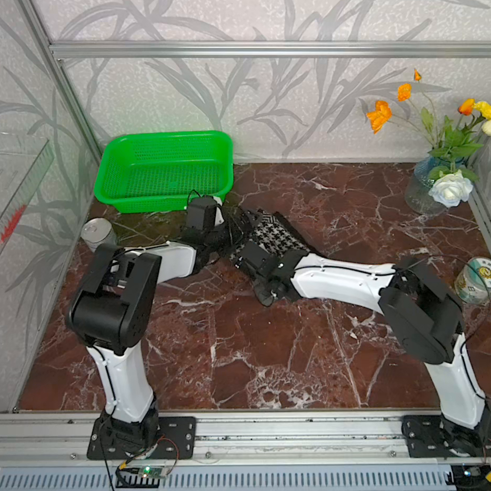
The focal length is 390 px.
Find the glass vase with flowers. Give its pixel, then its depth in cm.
(442, 179), 83.0 cm
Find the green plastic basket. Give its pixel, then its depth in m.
(136, 171), 1.207 m
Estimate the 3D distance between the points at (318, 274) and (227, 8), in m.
0.657
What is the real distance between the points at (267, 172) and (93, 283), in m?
0.748
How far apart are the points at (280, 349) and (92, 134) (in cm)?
81.9
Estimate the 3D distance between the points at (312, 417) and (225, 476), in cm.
19.6
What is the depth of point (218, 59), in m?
1.009
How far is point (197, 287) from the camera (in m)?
0.964
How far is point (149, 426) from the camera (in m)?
0.663
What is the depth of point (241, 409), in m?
0.790
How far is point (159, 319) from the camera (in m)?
0.910
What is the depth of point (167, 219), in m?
1.095
